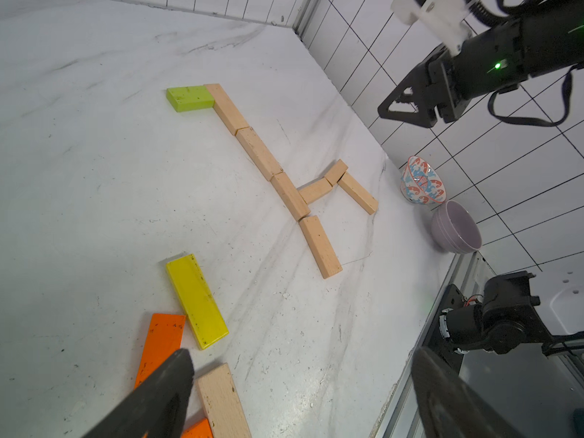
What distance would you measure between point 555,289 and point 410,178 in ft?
0.975

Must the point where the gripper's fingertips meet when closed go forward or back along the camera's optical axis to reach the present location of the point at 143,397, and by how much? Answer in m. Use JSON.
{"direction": "back", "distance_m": 0.025}

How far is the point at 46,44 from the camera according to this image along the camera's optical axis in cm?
30.8

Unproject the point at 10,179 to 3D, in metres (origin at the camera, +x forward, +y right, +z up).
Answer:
(0.232, -0.257, 0.034)

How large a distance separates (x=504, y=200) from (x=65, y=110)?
811 mm

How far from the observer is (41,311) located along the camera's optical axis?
0.663 feet

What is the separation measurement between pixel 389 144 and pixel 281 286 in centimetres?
54.7

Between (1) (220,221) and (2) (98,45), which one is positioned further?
(2) (98,45)

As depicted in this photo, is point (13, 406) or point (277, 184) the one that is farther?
point (277, 184)

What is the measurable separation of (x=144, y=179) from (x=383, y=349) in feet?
1.259

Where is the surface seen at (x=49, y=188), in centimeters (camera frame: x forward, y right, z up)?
(24.4, -23.5, 2.8)

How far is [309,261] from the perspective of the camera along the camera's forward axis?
35.9cm

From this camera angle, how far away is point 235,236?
0.320 m

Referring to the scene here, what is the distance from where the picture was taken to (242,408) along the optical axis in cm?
23.1

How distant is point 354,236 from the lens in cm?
43.3

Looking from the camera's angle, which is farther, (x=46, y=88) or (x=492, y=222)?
(x=492, y=222)

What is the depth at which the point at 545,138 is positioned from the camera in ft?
1.605

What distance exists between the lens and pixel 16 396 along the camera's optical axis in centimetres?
17.8

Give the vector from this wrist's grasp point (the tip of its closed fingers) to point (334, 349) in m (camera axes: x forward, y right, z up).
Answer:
(0.223, 0.054, -0.108)

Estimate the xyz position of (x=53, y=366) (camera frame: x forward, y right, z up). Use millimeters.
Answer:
(192, -183, -106)

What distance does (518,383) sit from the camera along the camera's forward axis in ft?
1.534

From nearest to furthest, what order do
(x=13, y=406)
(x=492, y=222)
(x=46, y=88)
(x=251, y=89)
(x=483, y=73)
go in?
(x=13, y=406)
(x=483, y=73)
(x=46, y=88)
(x=251, y=89)
(x=492, y=222)

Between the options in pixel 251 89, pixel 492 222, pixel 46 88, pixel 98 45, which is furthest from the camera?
pixel 492 222

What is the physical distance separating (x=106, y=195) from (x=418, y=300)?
0.486 meters

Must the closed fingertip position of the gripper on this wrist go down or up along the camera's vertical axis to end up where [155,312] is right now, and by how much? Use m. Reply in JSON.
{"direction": "down", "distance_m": 0.035}

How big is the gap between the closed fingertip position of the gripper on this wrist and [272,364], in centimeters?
20.6

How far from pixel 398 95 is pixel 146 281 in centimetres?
35.3
